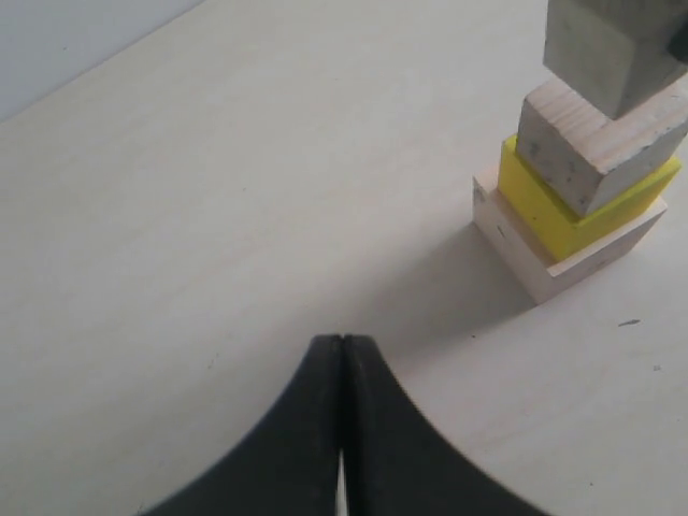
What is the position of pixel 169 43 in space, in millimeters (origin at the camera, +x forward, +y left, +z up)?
(565, 183, 202)

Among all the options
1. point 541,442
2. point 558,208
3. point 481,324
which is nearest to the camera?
point 558,208

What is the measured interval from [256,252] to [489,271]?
19.2cm

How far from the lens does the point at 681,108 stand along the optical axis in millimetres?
217

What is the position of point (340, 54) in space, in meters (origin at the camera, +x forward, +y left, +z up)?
(0.509, 0.002, 0.172)

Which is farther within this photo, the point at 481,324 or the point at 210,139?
the point at 210,139

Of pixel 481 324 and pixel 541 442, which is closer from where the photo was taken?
pixel 541 442

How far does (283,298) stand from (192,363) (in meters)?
0.09

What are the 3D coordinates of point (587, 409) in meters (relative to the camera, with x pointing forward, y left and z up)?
(0.354, -0.163, -0.116)

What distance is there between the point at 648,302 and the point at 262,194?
0.31m

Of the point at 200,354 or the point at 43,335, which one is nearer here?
the point at 200,354

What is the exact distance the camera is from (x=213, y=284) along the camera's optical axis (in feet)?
1.48

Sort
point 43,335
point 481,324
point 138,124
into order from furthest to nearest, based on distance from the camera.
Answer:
point 138,124
point 43,335
point 481,324

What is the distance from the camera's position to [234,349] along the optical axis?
42.5cm

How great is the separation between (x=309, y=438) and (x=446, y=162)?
0.39 m

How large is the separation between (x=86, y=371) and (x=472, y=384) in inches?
12.40

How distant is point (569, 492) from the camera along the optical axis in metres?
0.34

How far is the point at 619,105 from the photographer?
18.6 cm

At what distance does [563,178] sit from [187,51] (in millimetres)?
438

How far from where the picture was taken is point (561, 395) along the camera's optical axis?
361 millimetres

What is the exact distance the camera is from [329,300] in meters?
0.42

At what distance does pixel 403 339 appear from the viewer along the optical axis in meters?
0.40

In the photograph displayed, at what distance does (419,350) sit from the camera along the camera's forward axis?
15.43 inches
